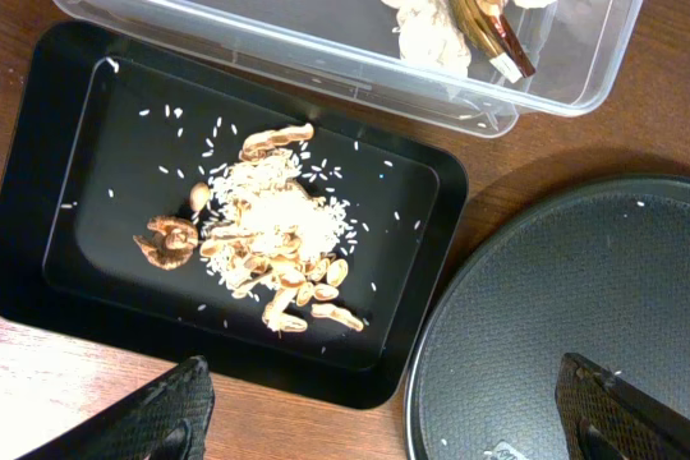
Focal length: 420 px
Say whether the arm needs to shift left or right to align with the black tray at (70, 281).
Confirmed: left.
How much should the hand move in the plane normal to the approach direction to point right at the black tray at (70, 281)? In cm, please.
The gripper should go 22.5cm to the left and 8.8cm down.
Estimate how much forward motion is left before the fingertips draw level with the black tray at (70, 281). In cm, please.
Something like 17.4cm.
